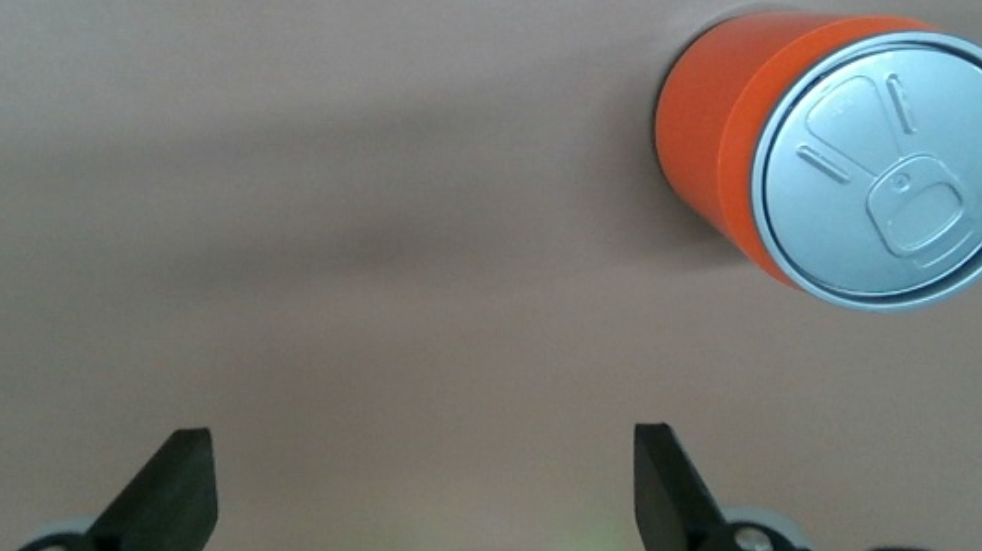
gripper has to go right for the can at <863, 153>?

Yes

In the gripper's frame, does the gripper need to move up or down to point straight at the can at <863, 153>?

Up.

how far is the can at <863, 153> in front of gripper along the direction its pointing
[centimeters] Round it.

24 cm.

